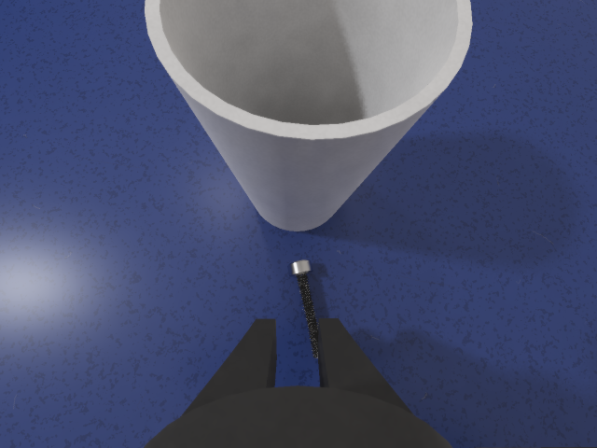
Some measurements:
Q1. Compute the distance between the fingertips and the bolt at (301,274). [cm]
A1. 3.9 cm

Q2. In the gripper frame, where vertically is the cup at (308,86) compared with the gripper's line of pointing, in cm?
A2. up 8.7 cm

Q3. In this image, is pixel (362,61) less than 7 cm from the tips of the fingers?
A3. no

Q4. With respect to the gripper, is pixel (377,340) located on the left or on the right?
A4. right

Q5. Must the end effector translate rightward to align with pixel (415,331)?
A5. yes

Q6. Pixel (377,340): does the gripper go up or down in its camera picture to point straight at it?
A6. down

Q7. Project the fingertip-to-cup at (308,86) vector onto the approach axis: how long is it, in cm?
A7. 4.7 cm

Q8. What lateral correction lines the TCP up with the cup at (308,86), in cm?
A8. right 0.5 cm

